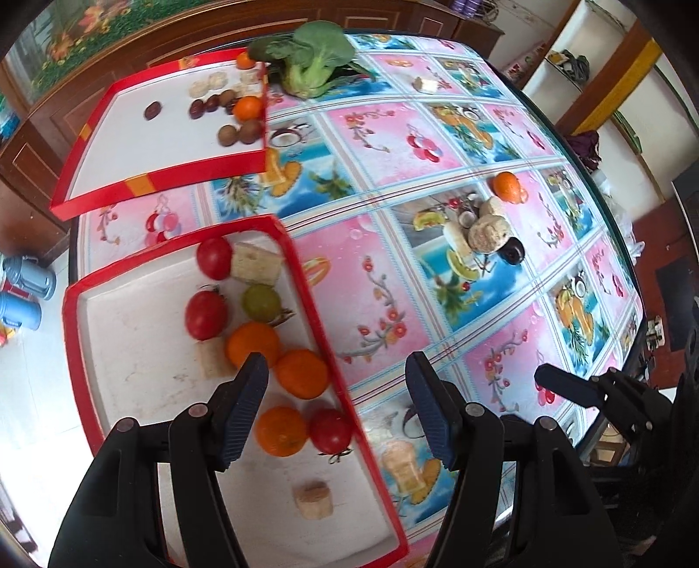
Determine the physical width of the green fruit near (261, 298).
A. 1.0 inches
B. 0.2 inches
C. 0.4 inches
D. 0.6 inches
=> A. 1.0 inches
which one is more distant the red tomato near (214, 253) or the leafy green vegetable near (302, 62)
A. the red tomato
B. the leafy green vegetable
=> B. the leafy green vegetable
